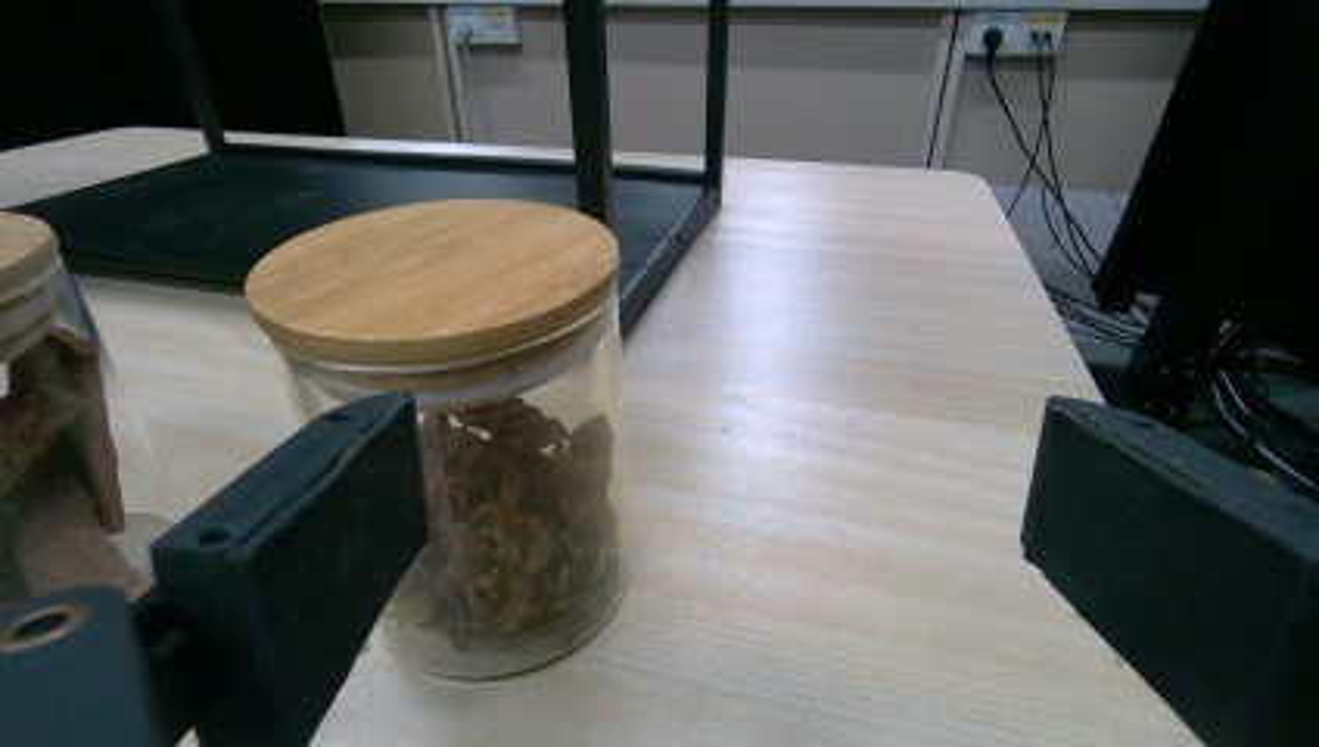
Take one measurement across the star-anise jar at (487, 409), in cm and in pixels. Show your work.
True size ≈ 10.4 cm
Edge pixels: (405, 206), (581, 642)
Size in the image = √((581 - 405)² + (642 - 206)²) = 470 px
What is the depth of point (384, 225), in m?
0.141
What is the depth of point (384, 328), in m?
0.104
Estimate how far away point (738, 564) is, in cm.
17.5
